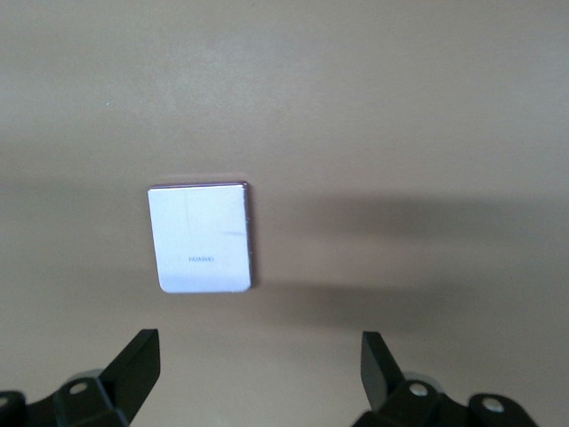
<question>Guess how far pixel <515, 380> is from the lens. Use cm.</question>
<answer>27.4 centimetres</answer>
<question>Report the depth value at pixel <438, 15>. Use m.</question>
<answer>0.230 metres</answer>
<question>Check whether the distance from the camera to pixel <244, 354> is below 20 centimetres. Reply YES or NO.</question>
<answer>NO</answer>
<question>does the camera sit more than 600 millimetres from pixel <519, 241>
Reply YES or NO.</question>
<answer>NO</answer>
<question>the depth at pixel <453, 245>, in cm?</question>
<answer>25.9 centimetres</answer>
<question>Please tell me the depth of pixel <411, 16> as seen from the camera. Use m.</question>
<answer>0.232 metres</answer>
